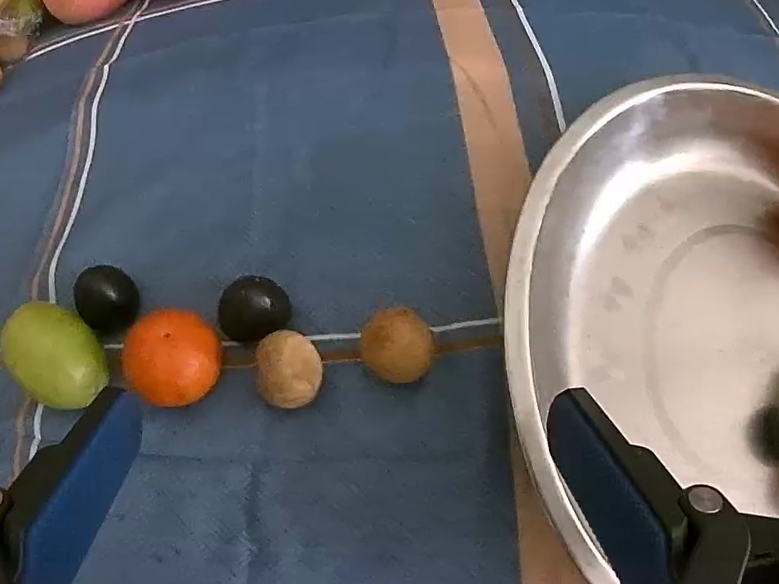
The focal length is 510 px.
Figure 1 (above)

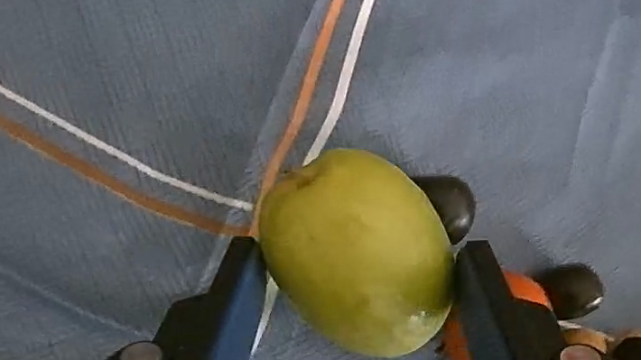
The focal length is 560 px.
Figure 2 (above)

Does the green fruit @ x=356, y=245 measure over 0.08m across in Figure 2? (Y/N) N.
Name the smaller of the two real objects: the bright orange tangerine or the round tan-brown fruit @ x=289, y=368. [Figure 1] round tan-brown fruit
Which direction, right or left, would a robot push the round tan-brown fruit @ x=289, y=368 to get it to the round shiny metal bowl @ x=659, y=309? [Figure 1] right
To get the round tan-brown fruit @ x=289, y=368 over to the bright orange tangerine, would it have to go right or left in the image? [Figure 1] left
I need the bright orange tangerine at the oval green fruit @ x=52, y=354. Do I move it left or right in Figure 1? left
